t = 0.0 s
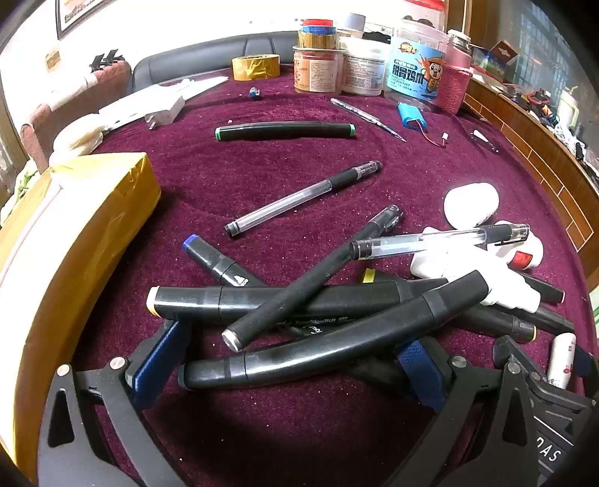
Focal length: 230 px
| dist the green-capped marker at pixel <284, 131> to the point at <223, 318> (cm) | 19.5 |
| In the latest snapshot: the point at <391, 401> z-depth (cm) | 8.5 |
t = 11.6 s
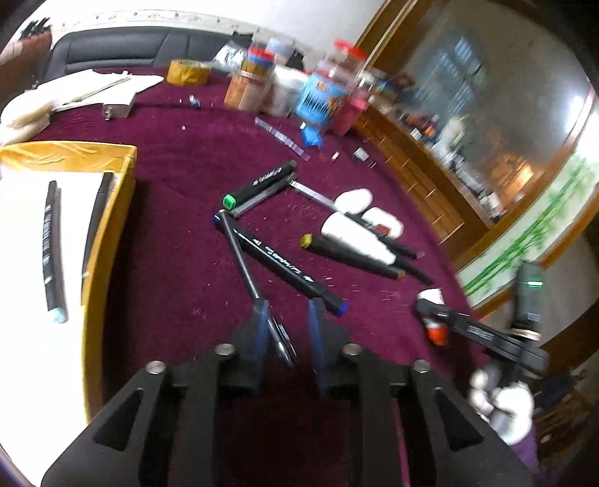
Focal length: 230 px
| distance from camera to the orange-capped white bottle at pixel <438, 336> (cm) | 22.4 |
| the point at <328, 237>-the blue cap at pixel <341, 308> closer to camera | blue cap at pixel <341, 308> |
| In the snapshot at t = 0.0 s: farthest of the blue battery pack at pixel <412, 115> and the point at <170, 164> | blue battery pack at pixel <412, 115> |
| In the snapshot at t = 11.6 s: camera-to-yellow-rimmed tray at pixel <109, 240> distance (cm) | 12.3 |
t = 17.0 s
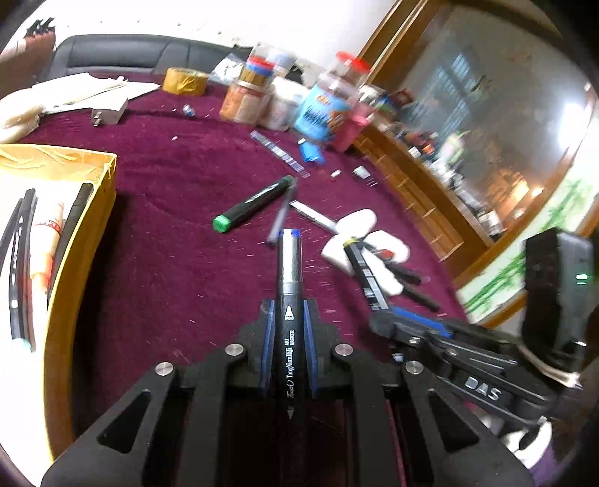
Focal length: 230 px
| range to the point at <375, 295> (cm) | 16.0 |
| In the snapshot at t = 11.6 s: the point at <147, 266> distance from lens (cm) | 15.5 |
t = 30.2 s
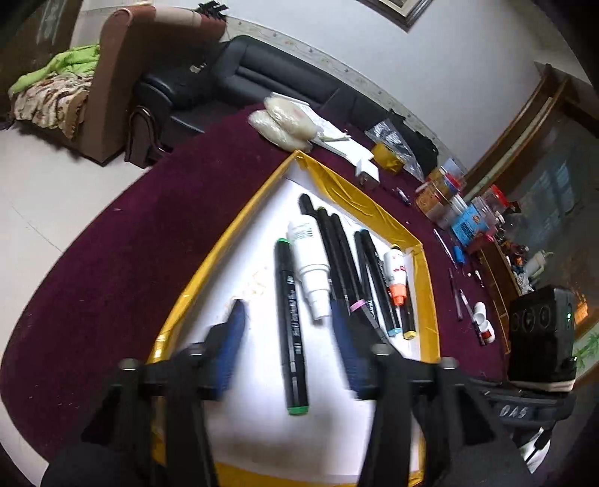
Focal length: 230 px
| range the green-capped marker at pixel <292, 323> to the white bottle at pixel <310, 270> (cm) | 4.8 |
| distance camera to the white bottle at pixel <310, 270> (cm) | 18.7 |
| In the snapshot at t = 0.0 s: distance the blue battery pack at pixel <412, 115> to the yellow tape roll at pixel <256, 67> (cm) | 32.9 |
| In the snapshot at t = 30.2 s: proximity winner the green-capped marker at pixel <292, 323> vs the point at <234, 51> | green-capped marker at pixel <292, 323> |
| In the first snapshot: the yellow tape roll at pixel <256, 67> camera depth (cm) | 36.9 |
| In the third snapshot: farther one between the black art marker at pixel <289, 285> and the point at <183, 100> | point at <183, 100> |
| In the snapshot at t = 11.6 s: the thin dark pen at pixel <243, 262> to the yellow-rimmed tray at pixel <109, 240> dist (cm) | 11.1 |
